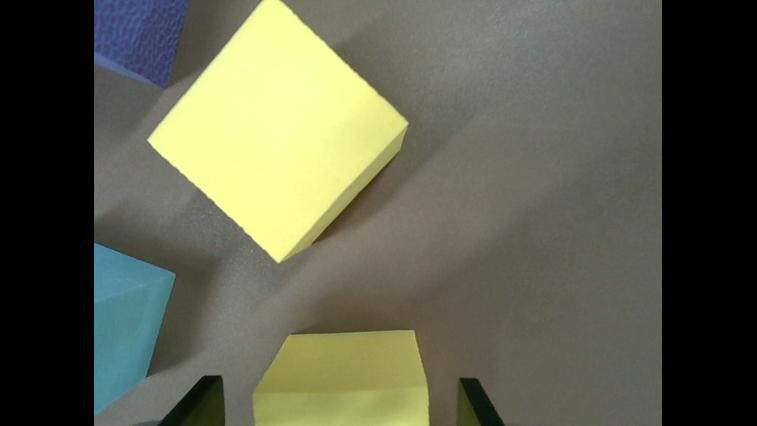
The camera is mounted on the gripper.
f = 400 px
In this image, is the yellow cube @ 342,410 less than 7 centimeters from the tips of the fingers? Yes
